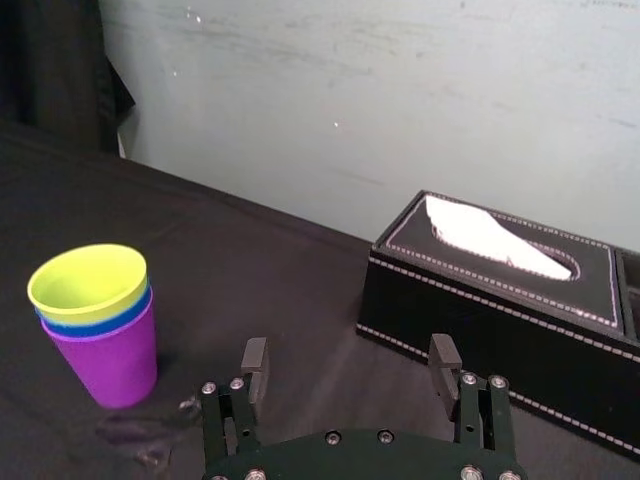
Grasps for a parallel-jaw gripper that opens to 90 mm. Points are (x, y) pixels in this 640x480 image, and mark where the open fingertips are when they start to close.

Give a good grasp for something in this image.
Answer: [[22, 335], [167, 288]]

